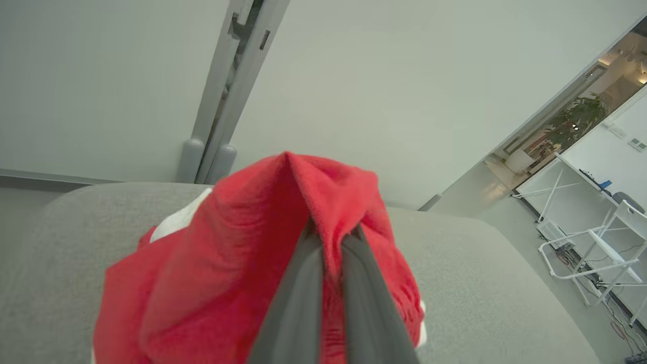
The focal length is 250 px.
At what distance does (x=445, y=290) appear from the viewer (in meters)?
0.386

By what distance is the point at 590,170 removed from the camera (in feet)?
8.344

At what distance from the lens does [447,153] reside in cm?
91.0

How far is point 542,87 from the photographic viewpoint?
800 millimetres

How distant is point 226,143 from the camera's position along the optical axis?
0.563m

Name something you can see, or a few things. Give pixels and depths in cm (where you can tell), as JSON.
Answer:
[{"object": "clothing", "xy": [228, 253]}, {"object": "seat", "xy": [480, 263], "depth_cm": 52.4}]

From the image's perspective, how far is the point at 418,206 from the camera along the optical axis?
1.157 meters

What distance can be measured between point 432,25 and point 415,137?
0.330m

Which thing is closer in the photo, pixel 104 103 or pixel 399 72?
pixel 104 103

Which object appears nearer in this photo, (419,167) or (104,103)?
(104,103)

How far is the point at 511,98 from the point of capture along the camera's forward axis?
0.789m

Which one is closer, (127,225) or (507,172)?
(127,225)

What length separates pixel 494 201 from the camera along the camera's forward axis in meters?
2.710

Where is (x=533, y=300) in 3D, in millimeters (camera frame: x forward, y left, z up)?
(536, -468, -265)

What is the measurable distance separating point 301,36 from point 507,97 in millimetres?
709

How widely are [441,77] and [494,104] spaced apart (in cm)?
29.5

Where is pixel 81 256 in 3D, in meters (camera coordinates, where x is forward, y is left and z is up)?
(0.202, 0.207, -0.064)

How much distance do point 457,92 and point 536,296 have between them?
54.6 centimetres
